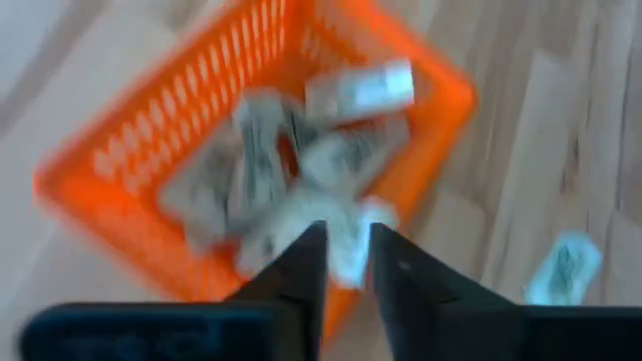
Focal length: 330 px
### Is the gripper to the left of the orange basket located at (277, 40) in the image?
no

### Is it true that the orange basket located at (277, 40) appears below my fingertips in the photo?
no

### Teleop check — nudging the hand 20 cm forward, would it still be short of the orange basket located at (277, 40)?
no

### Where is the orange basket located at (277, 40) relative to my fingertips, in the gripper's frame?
left: 3.7 cm; up: 6.9 cm; forward: 10.7 cm

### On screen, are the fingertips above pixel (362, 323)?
yes

